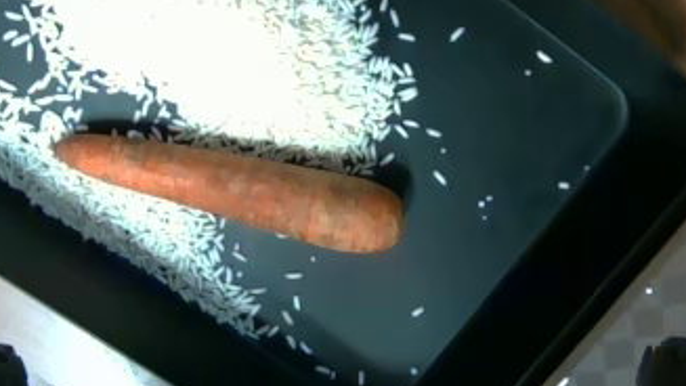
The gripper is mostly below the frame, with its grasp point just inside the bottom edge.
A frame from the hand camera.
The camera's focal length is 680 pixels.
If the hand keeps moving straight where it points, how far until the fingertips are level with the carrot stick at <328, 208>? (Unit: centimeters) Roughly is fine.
~13 centimeters
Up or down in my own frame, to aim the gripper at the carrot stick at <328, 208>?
down
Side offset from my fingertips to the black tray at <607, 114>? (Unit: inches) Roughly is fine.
4 inches right
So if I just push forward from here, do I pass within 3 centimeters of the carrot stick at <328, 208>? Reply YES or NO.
NO
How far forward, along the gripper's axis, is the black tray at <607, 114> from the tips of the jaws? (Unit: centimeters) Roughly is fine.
~16 centimeters
